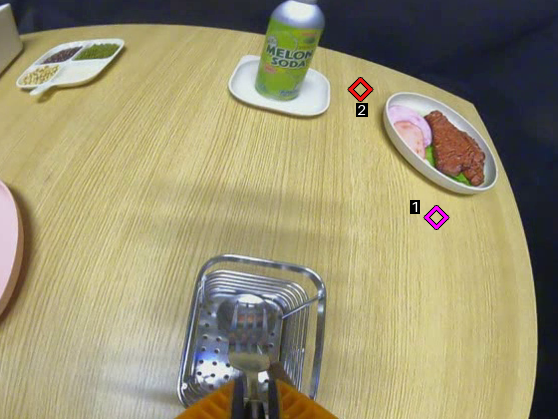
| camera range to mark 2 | 49.3 centimetres. |
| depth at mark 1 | 37.3 centimetres. |
